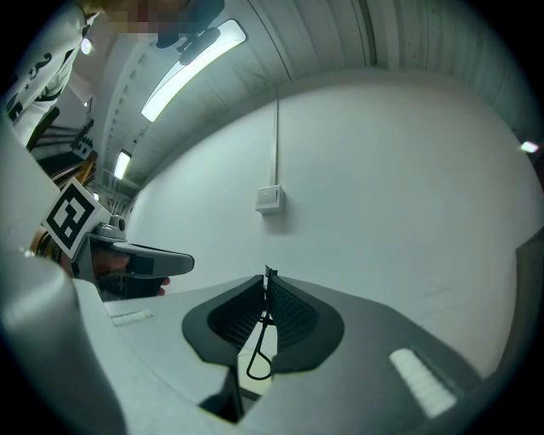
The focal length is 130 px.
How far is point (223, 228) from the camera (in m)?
0.51
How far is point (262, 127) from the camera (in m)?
0.66
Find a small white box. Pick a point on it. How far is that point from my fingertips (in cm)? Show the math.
Where the fingertips would meet: pixel (261, 274), depth ≈ 10.7 cm
Small white box: pixel (269, 197), depth ≈ 40.8 cm
Forward = object depth - fingertip depth = 40.8 - 10.7 = 30.1 cm
Right of the fingertips ≈ 0.5 cm
Down from the fingertips ≈ -10.6 cm
Total distance = sqrt(forward^2 + right^2 + down^2) = sqrt(30.1^2 + 0.5^2 + (-10.6)^2) = 31.9 cm
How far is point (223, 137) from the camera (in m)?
0.84
